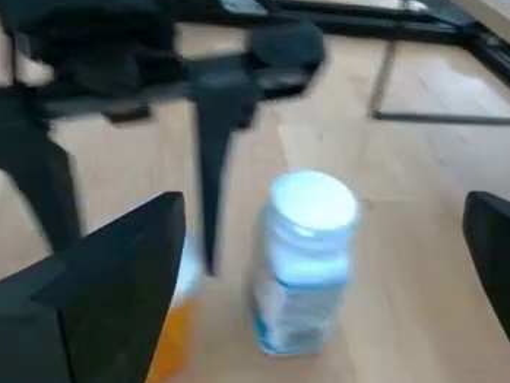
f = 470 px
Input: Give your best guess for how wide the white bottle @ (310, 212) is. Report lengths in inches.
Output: 1.6 in
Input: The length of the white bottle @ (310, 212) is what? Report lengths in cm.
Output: 9.0 cm
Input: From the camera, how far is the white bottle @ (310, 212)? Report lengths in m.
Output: 0.200 m
